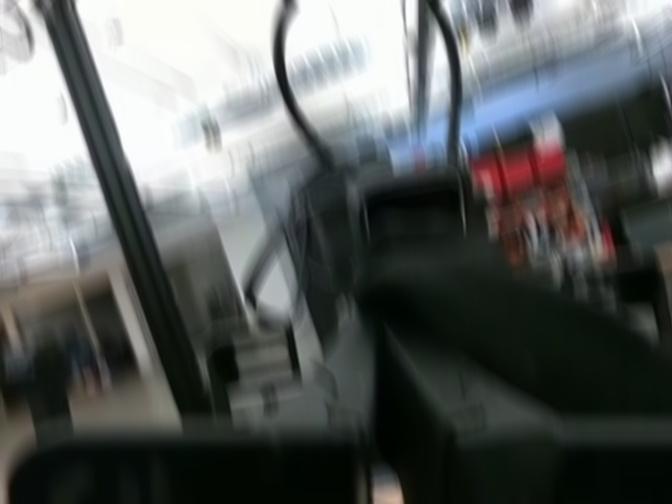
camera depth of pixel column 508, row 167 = 2.04 m.
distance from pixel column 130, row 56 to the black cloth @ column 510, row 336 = 4.03 m.
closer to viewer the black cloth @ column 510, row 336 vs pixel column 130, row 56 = The black cloth @ column 510, row 336.
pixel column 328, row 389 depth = 0.07 m.
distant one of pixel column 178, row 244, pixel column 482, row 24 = Pixel column 178, row 244.
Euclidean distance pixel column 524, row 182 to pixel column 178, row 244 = 4.18 m.
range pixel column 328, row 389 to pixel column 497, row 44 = 5.01 m.
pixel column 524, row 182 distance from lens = 2.02 m.
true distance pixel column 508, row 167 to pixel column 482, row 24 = 2.96 m.
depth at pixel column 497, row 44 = 4.37 m.
